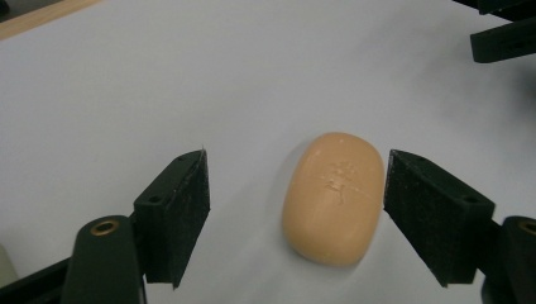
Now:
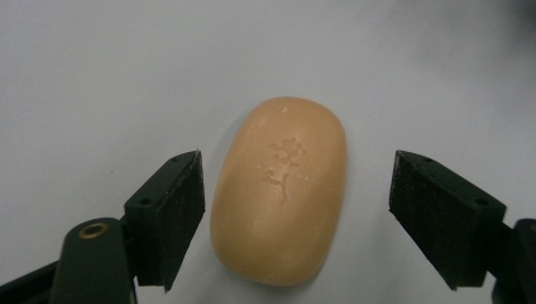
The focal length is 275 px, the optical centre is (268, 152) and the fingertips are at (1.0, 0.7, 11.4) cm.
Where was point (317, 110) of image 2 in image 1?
[364, 144]
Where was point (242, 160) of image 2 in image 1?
[309, 171]
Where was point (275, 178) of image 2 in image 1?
[335, 187]
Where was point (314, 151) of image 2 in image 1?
[362, 172]
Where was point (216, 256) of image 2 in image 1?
[283, 237]
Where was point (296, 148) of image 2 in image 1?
[349, 168]
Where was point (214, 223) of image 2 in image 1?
[286, 213]
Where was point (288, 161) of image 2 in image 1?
[344, 176]
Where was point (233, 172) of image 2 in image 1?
[302, 179]
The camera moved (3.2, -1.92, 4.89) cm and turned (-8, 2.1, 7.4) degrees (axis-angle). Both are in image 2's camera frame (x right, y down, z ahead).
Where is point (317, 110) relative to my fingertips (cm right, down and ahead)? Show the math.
In image 1: (364, 144)
Lens distortion: small
With the camera's turn undone = (364, 144) rotated by (8, -2.1, -7.4) degrees = (350, 94)
Shift in x = 350 - 317 = 33 px
Pixels from centre = 350 - 268 = 82 px
Depth = (focal length * move right - pixels from centre * move ahead) / shift = (275 * 3.2 - 82 * 4.89) / 33 = (880 - 400.98) / 33 = 479.02 / 33 = 14.5 cm
Right of the camera = (x - centre x) * depth / focal length = (317 - 268) * 14.5 / 275 = 2.6 cm
Down from the camera = (y - centre y) * depth / focal length = (110 - 152) * 14.5 / 275 = -2.2 cm
From the fingertips = (right, down, depth) - fingertips = (2.6, -2.2, 14.5) - (1.0, 0.7, 11.4) = (1.6, -2.9, 3.1) cm
If I closed now, would that point be between the fingertips? no
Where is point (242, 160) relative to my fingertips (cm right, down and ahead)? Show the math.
In image 1: (309, 171)
Lens distortion: small
With the camera's turn undone = (309, 171) rotated by (8, -2.1, -7.4) degrees = (298, 128)
Shift in x = 298 - 242 = 56 px
Pixels from centre = 298 - 268 = 30 px
Depth = (focal length * move right - pixels from centre * move ahead) / shift = (275 * 3.2 - 30 * 4.89) / 56 = (880 - 146.7) / 56 = 733.3 / 56 = 13.1 cm
Right of the camera = (x - centre x) * depth / focal length = (242 - 268) * 13.1 / 275 = -1.2 cm
Down from the camera = (y - centre y) * depth / focal length = (160 - 152) * 13.1 / 275 = 0.4 cm
From the fingertips = (right, down, depth) - fingertips = (-1.2, 0.4, 13.1) - (1.0, 0.7, 11.4) = (-2.2, -0.3, 1.7) cm
If I closed now, would that point be between the fingertips? no
